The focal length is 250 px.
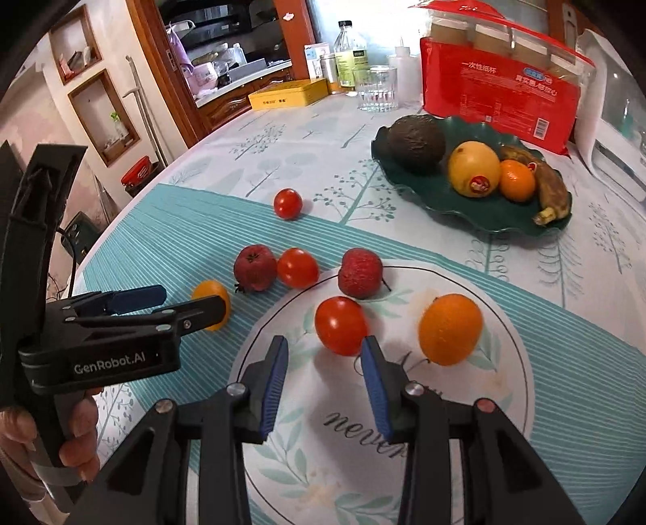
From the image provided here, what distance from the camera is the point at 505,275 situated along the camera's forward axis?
155 millimetres

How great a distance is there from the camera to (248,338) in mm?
166

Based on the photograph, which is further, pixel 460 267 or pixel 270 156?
pixel 270 156

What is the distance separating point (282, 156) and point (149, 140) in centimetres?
140.3

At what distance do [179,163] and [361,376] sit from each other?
51.3 cm

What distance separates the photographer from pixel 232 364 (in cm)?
15.6

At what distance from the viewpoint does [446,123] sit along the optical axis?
0.888ft

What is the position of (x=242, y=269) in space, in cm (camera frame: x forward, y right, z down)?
(16.9, -5.8, -0.6)

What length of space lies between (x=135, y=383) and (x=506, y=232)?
35.7 cm

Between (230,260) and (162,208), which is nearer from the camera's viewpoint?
(230,260)

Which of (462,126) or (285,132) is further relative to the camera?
(285,132)

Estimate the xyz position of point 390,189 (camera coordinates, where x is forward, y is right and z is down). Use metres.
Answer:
(0.229, 0.066, -0.088)

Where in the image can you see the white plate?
(504,404)

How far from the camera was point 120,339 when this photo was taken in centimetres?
7.4

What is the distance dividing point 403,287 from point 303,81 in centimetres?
58.0

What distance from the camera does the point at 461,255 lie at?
6.79 inches

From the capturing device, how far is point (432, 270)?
17.0cm

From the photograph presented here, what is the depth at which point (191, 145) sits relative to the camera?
103.0 cm
